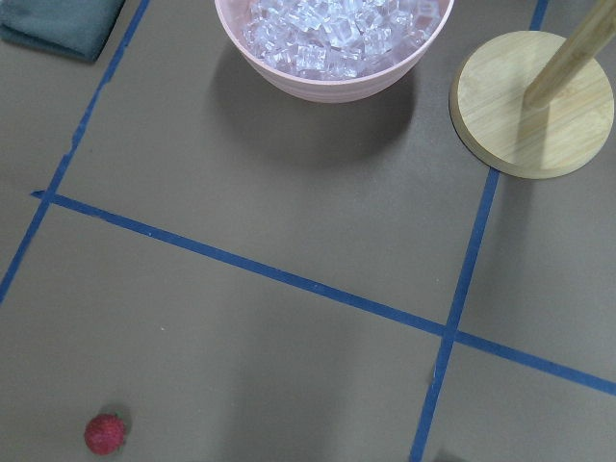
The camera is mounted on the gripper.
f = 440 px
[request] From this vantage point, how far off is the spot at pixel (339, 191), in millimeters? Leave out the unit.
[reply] 420
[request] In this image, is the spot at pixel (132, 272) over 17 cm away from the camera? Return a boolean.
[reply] true
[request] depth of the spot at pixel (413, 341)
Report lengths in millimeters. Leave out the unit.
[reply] 385
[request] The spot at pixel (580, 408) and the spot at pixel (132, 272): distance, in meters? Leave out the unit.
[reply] 0.405
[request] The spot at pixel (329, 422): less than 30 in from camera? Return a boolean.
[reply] true
